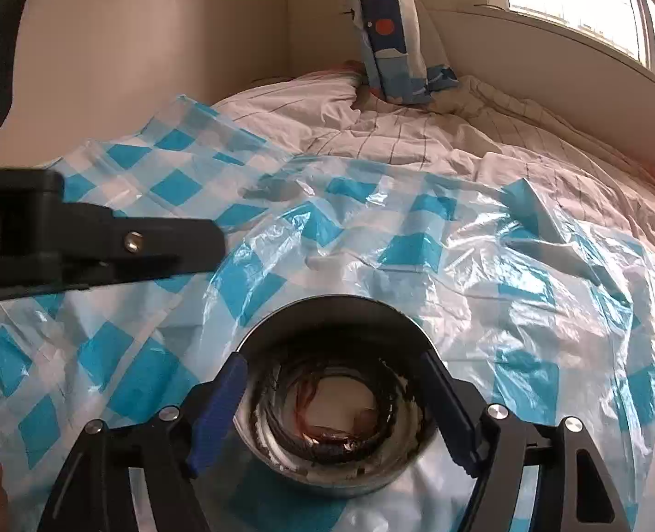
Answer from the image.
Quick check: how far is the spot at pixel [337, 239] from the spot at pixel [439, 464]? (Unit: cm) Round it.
about 22 centimetres
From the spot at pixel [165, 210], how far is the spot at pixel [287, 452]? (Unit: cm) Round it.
about 31 centimetres
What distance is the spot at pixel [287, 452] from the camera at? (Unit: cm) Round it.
about 12 centimetres
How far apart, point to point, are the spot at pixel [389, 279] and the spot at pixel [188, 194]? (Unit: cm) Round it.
about 29 centimetres
